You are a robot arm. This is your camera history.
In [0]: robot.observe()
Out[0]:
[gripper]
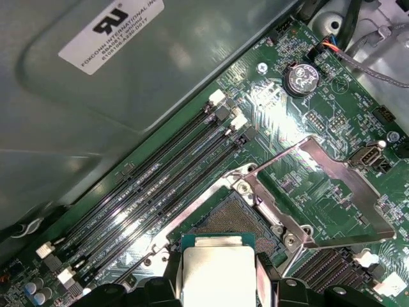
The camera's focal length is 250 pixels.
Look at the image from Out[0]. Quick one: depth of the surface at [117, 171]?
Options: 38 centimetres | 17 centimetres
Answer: 17 centimetres
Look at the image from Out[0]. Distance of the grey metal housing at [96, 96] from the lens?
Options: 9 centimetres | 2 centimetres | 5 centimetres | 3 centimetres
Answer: 9 centimetres
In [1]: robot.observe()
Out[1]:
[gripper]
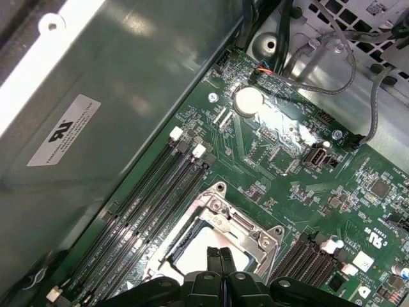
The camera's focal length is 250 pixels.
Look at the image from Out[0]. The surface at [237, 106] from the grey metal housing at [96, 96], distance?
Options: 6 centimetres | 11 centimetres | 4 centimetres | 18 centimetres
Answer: 11 centimetres
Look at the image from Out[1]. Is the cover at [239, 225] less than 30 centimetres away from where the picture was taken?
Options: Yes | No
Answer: Yes
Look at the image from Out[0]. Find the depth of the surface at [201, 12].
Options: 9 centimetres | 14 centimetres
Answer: 9 centimetres
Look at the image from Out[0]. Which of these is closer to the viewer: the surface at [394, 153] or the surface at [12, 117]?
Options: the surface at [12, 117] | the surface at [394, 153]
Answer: the surface at [12, 117]
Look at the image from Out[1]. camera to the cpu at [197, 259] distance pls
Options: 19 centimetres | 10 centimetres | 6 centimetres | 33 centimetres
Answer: 19 centimetres
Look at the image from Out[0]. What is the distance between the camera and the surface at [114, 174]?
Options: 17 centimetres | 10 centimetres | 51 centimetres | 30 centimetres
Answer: 17 centimetres
